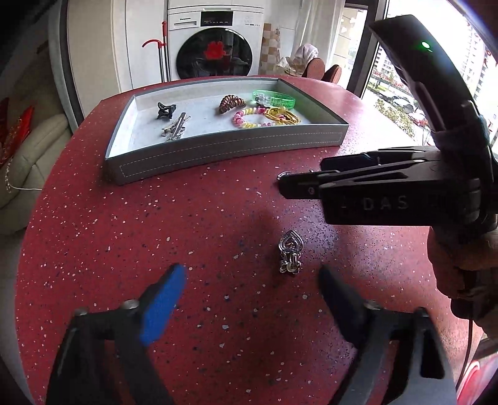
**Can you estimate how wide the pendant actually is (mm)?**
16 mm

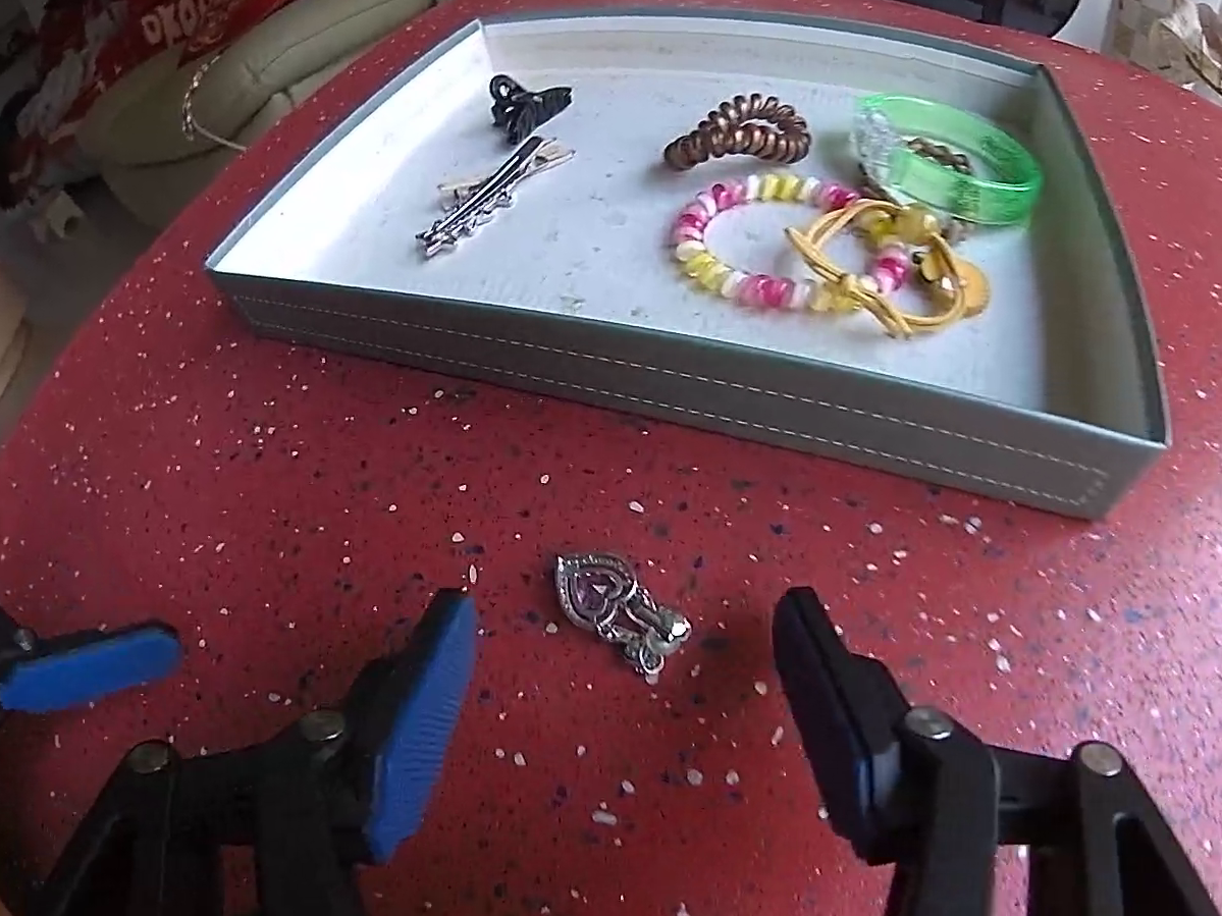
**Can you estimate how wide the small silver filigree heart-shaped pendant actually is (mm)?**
16 mm

